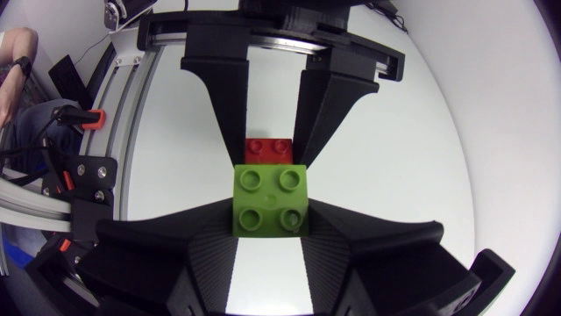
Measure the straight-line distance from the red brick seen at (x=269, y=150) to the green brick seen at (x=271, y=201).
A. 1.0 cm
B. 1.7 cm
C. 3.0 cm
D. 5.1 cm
D
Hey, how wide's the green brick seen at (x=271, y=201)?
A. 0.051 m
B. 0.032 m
B
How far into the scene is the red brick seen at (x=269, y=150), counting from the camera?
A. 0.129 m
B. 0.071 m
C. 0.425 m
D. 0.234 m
A
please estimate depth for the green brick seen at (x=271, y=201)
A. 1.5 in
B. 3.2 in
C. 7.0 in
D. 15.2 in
B
